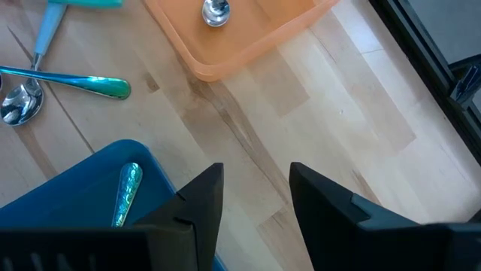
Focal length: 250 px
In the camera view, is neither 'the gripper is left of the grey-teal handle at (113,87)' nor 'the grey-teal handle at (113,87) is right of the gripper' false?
No

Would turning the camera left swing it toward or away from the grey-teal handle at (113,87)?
Toward

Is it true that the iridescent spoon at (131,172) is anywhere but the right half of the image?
Yes

